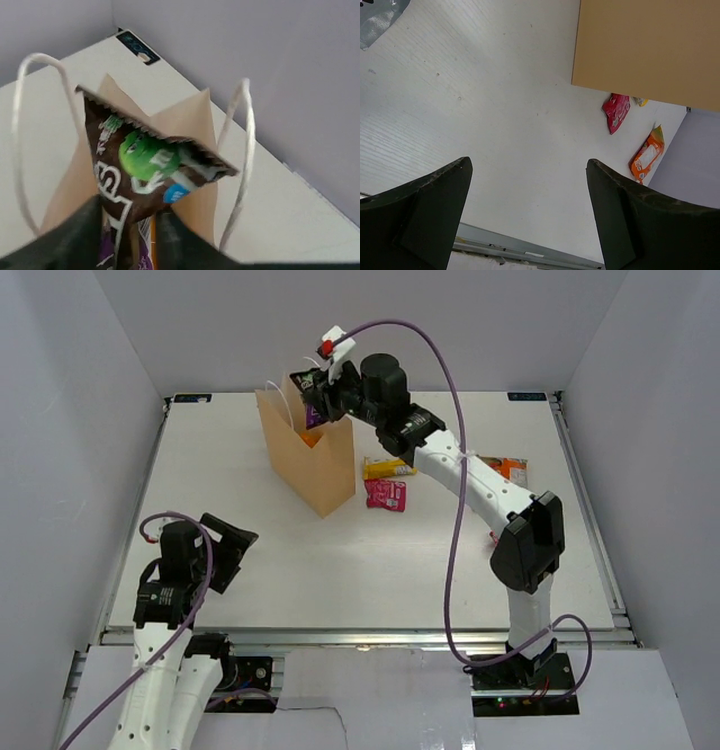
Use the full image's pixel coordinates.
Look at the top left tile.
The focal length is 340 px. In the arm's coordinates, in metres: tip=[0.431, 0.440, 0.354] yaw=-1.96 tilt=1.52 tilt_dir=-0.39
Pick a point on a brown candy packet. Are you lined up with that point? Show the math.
Brown candy packet: at (142, 157)
Where the gripper would land if lowered straight down: (127, 204)
Offset right in the image ≈ 0.005 m
Offset up in the image ≈ 0.000 m
Image right, in the arm's axes = (cos(yaw), sin(yaw)) = (cos(-1.96), sin(-1.96)) = (-0.379, -0.925)
Image up, in the arm's axes = (-sin(yaw), cos(yaw)) = (0.925, -0.379)
Move = offset right × image right + offset up × image up = 0.005 × (-0.379, -0.925) + 0.000 × (0.925, -0.379) = (-0.002, -0.005) m
New position = tip + move = (0.431, 0.440) + (-0.002, -0.005) = (0.429, 0.435) m
Distance to move = √((-0.002)² + (-0.005)²) = 0.005 m
Lined up (within 0.02 m)? 0.005 < 0.02, so yes
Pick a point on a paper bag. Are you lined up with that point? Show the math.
Paper bag: at (199, 113)
Where the gripper would land if lowered straight down: (127, 204)
Offset right in the image ≈ 0.052 m
Offset up in the image ≈ 0.116 m
Image right, in the arm's axes = (cos(yaw), sin(yaw)) = (cos(-1.96), sin(-1.96)) = (-0.379, -0.925)
Image up, in the arm's axes = (-sin(yaw), cos(yaw)) = (0.925, -0.379)
Move = offset right × image right + offset up × image up = 0.052 × (-0.379, -0.925) + 0.116 × (0.925, -0.379) = (0.088, -0.092) m
New position = tip + move = (0.431, 0.440) + (0.088, -0.092) = (0.519, 0.348) m
Distance to move = √(0.088² + (-0.092)²) = 0.127 m
Lined up (within 0.02 m)? 0.127 ≥ 0.02, so no
